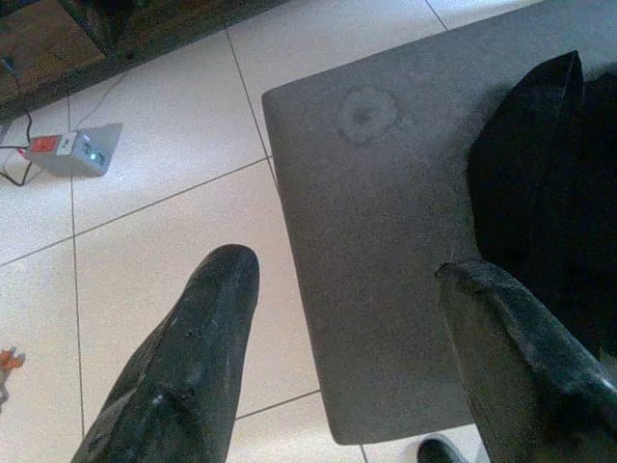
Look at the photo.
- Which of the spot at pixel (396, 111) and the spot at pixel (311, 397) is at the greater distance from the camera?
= spot at pixel (311, 397)
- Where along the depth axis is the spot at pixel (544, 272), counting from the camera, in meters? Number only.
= 0.357
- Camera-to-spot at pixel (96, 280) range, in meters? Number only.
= 1.012
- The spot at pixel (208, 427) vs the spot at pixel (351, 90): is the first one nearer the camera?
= yep
